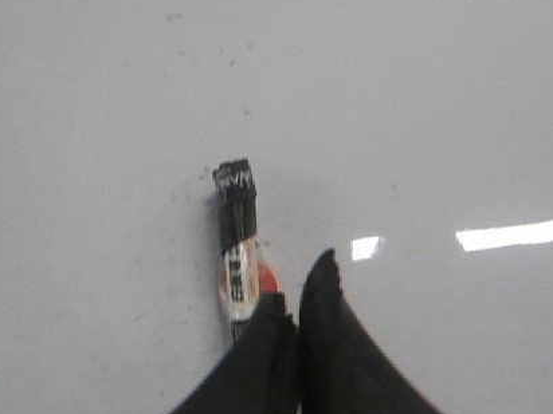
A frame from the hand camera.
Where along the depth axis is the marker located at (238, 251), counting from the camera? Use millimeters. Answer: 324
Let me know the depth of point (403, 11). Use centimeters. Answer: 36.0
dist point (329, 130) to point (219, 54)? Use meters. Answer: 0.074
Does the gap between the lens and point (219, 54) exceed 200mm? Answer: Yes
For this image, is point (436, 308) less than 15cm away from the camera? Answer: No
